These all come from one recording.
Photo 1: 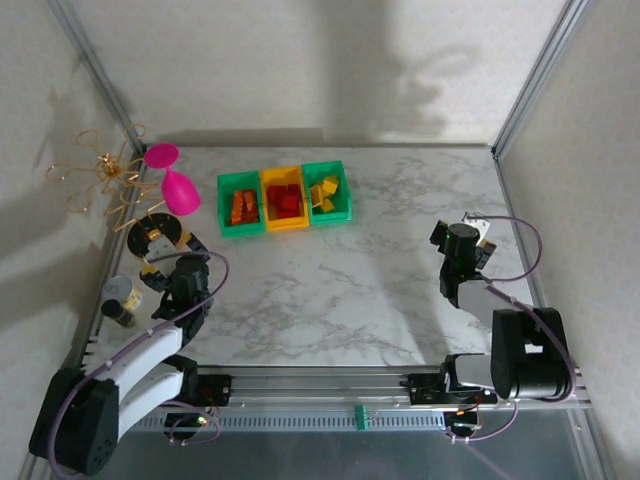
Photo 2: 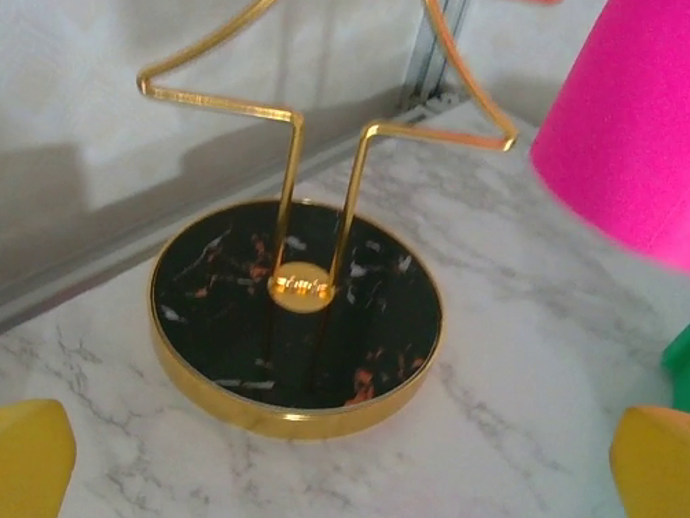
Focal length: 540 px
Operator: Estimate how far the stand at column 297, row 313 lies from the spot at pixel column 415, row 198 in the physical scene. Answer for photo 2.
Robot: about 16.9 centimetres
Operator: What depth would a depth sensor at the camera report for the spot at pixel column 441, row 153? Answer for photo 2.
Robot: about 45.9 centimetres
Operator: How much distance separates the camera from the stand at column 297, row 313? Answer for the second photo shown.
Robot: about 26.9 centimetres
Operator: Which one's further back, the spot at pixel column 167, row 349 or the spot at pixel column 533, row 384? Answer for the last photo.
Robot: the spot at pixel column 533, row 384
